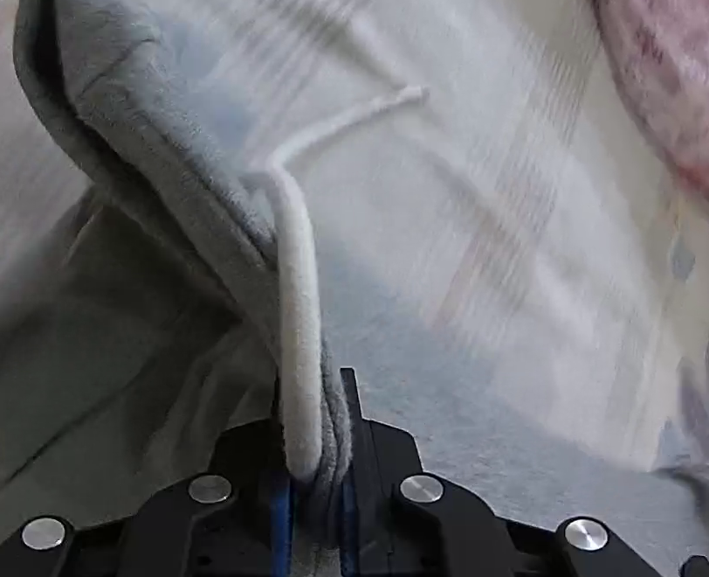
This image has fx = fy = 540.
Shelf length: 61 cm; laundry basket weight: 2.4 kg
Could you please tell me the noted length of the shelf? The shelf length is noted as 61 cm.
How far back from the lens is the spot at pixel (x=4, y=143) (inches)? No need to be exact. 8
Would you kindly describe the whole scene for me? A black gripper with round silver fasteners reaches in from the bottom and pinches a fold of soft grey fabric, along with a white cord. The grey garment spreads out to the left and lower right over a pale cloth with faint striped patterns. Part of a pinkish-red patterned fabric shows in the upper right corner.
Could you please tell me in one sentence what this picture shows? A black gripper is holding the folded edge of a grey garment with a white cord, above a pale patterned cloth.
